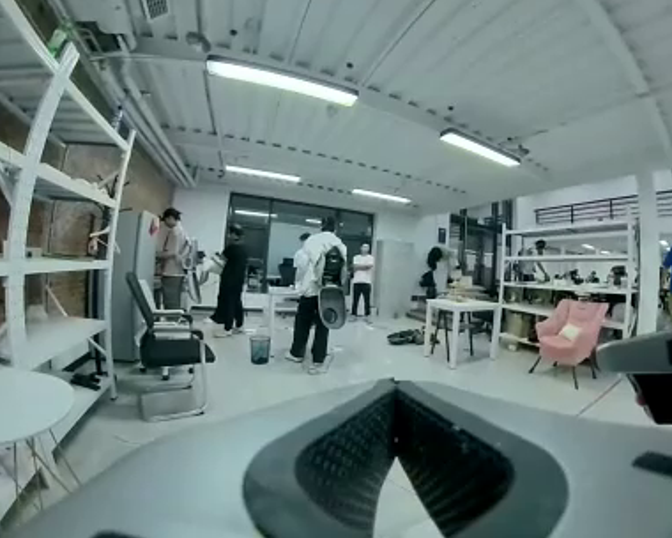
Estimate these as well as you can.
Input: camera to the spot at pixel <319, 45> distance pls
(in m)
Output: 1.792m from the camera.
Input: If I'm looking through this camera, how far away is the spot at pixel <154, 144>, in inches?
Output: It's about 122.1in away.
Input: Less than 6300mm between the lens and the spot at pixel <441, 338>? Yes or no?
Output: yes
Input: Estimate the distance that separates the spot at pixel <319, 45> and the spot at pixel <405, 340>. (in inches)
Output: Roughly 148.7in in a straight line.
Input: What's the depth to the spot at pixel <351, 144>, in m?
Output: It's roughly 3.592m from the lens.
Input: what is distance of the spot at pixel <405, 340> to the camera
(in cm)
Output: It's about 386.1cm away.
